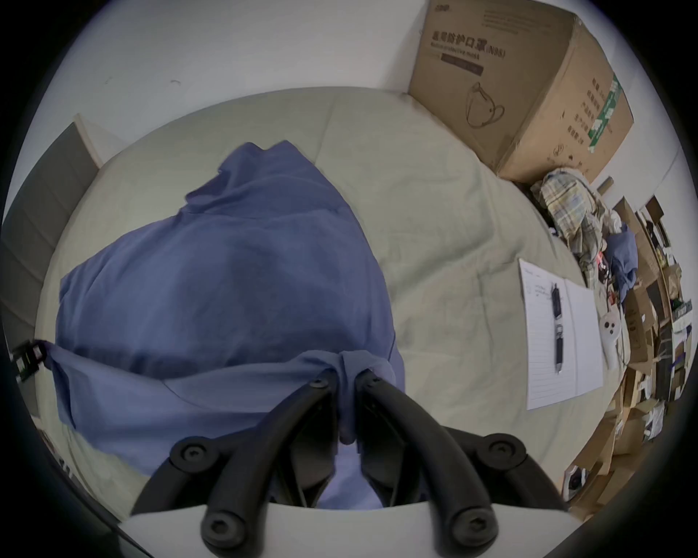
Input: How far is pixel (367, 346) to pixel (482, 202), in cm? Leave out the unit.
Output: 30.5
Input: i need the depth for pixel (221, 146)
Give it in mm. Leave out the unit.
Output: 310
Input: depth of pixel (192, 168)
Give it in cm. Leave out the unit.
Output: 27.8
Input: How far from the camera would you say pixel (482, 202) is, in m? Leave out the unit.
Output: 0.286
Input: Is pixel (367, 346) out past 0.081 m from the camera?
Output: yep
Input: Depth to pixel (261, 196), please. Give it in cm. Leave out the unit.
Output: 22.9
